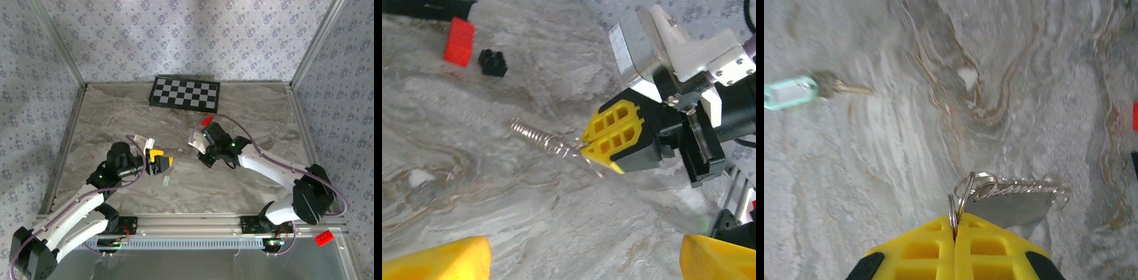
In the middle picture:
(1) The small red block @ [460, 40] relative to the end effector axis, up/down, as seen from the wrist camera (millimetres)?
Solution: Up 48 mm.
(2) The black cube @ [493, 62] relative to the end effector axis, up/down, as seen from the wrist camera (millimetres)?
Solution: Up 17 mm.
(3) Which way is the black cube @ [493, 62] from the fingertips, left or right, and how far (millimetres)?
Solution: Left 128 mm.
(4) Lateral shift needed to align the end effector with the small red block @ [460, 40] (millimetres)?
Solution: Left 161 mm.
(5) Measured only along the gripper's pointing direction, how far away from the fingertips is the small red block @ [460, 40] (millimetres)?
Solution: Around 307 mm.
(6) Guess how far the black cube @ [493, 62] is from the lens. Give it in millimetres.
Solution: Around 380 mm.
